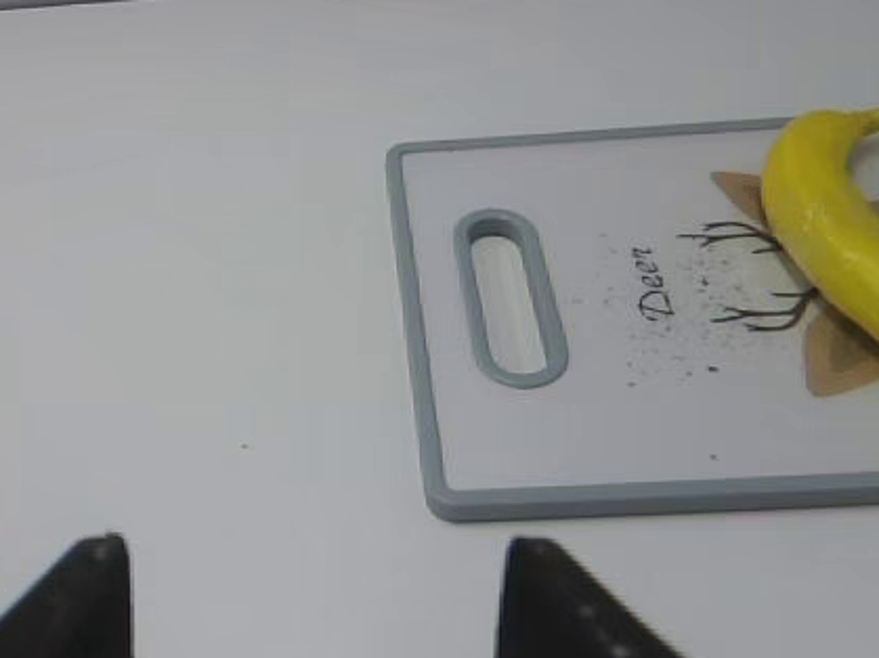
Q1. What is the forward (approach-axis) distance from the jaw tips to the banana near <850, 254>? (in centimeters) Number only.
A1. 32

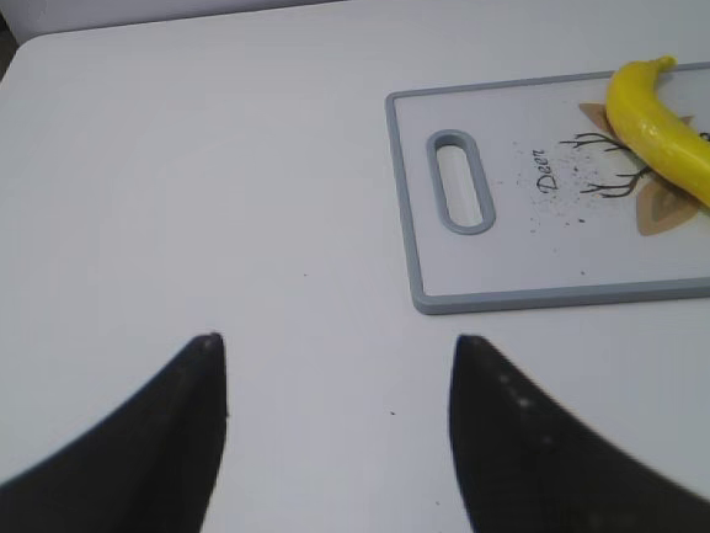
Q2. What is the forward (approach-axis) distance from the jaw tips to the banana near <652, 132>? (in centimeters) Number only.
A2. 33

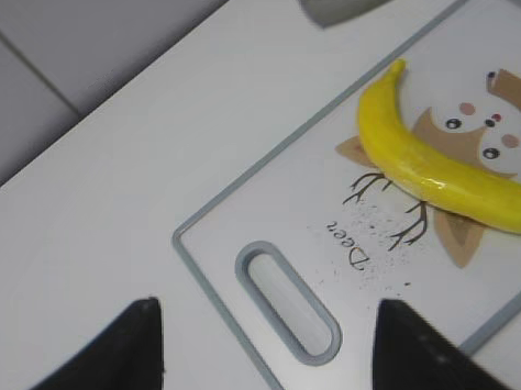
Q3. What is the forward (approach-axis) distance from the jaw tips to the banana near <501, 203>? (in centimeters) Number only.
A3. 25

